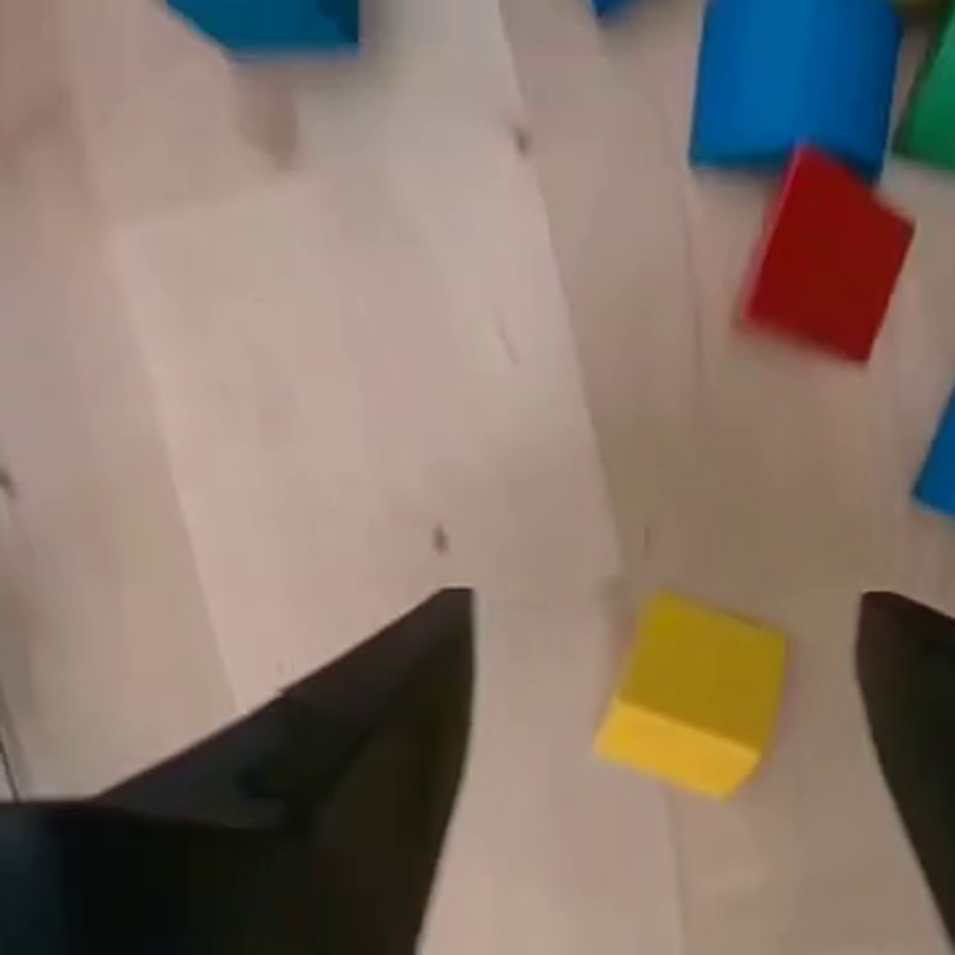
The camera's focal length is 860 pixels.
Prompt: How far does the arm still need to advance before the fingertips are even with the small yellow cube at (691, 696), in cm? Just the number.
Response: 5

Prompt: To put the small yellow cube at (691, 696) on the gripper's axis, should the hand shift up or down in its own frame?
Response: down

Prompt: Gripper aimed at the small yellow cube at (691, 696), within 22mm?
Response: no

